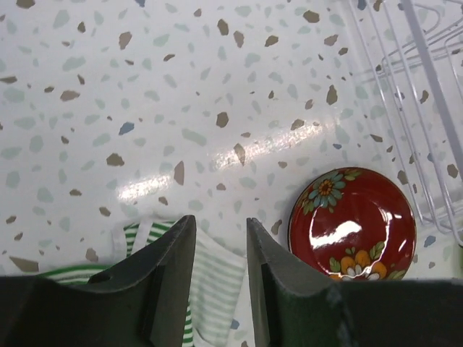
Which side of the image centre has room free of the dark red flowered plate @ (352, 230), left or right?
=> left
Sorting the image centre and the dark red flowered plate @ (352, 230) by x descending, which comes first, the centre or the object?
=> the object
